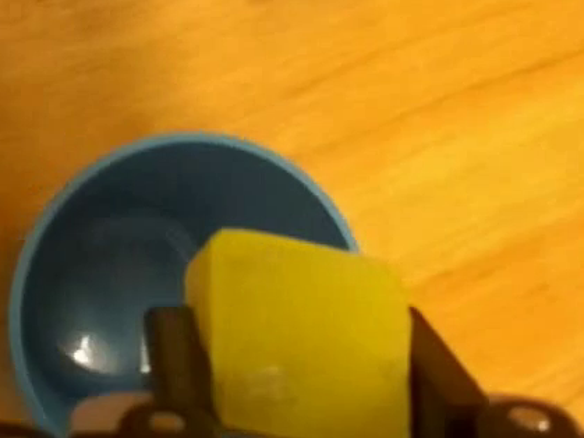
As far as I can tell, the yellow block @ [314, 346] is 15.2cm from the camera.
Looking at the point at [414, 119] and the point at [14, 391], the camera sits closer to the point at [14, 391].
The distance between the camera and the point at [232, 95] comes out to 31.1cm.
In the comparison between the point at [318, 375] and the point at [247, 110], the closer to the camera is the point at [318, 375].
In camera coordinates, the point at [540, 324] has a depth of 34.4cm.
